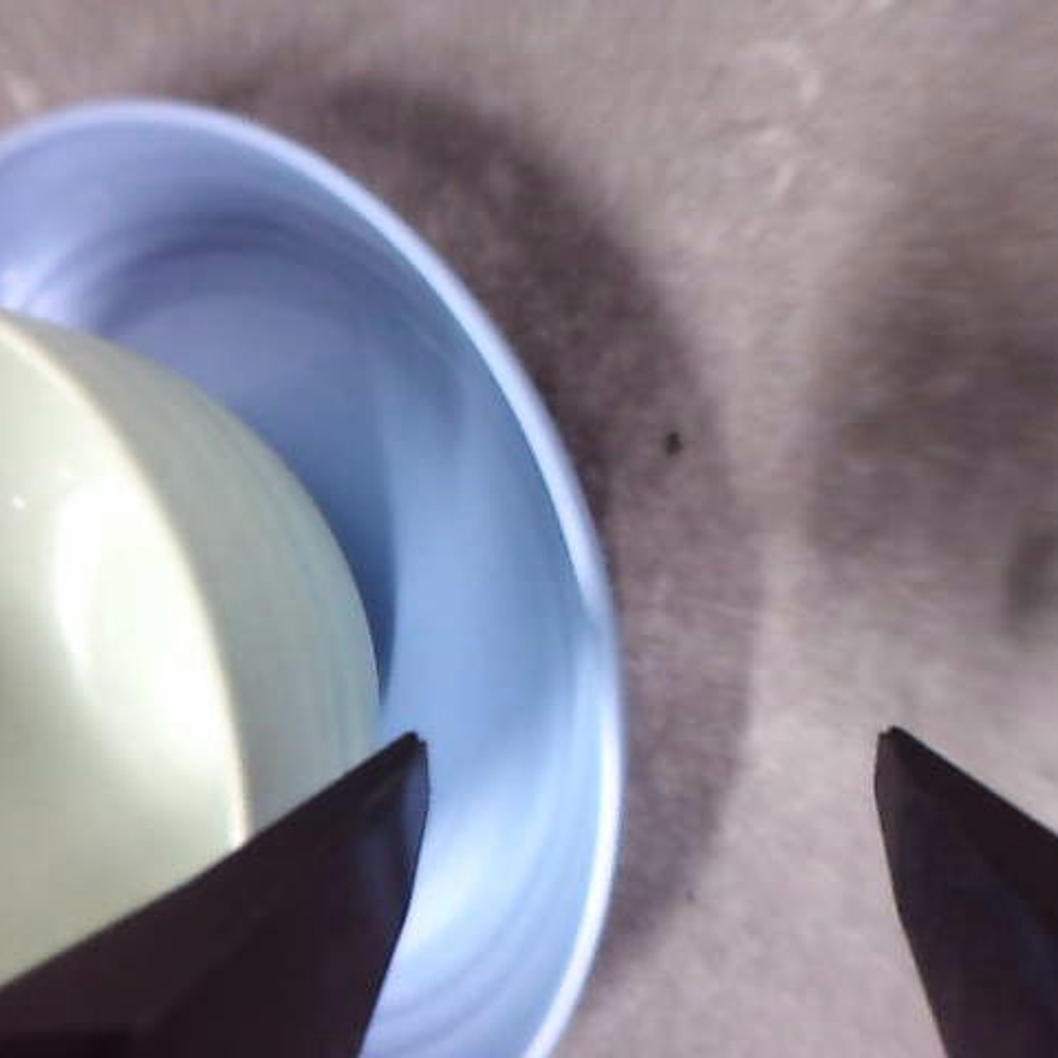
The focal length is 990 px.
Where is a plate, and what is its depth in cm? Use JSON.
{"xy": [477, 505], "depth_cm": 17.3}
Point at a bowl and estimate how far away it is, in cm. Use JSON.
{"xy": [102, 662], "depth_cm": 21.2}
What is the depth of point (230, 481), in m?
0.133
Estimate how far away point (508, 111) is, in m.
0.167
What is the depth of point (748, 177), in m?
0.152
